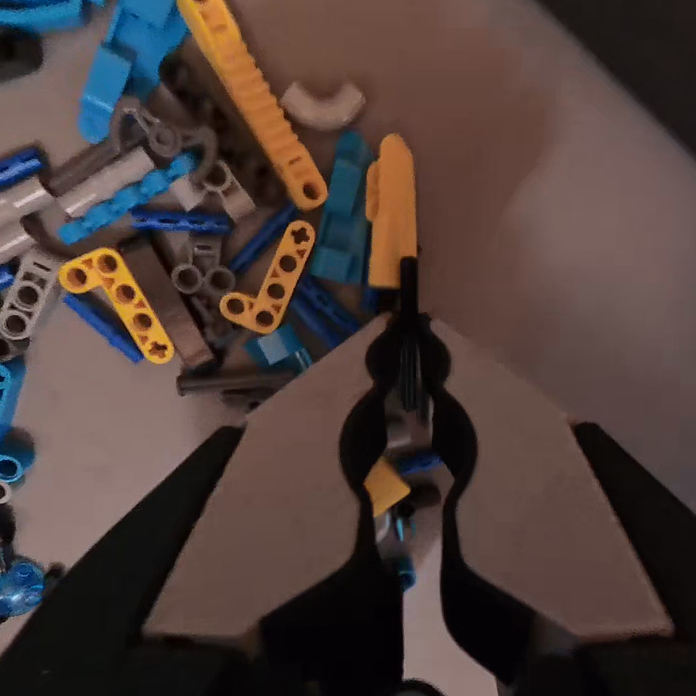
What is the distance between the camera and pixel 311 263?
5.89 inches

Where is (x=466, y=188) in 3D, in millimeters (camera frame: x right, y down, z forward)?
(35, -44, 152)

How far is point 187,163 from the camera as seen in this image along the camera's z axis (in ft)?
0.460

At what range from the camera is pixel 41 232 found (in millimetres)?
150

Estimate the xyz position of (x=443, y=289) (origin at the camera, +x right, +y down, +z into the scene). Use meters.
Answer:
(0.030, -0.017, 0.159)

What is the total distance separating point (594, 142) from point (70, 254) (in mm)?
145

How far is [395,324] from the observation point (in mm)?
127

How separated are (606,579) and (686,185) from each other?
5.45 inches

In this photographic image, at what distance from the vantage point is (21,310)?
0.147m

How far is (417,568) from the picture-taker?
18.1 centimetres

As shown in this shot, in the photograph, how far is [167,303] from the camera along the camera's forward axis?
148 millimetres

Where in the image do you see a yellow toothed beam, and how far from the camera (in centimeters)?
(253, 94), 13.7 centimeters

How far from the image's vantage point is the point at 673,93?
0.453 feet

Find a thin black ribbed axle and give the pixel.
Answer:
[409,354]

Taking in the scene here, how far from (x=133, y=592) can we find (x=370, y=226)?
4.26 inches
